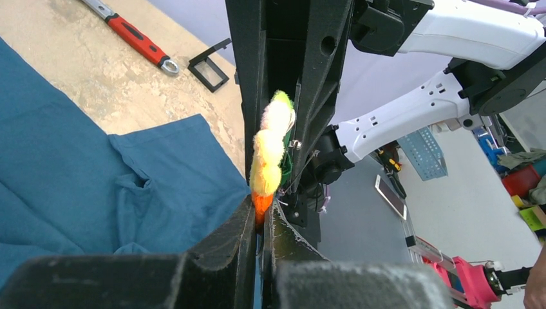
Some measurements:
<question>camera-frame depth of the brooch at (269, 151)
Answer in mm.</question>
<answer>118 mm</answer>
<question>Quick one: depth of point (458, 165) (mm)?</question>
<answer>2480 mm</answer>
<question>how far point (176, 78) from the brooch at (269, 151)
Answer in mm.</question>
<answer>457 mm</answer>
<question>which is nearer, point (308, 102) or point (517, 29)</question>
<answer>point (308, 102)</answer>
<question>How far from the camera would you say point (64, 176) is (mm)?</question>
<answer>312 mm</answer>
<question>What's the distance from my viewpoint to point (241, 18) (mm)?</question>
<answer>146 mm</answer>
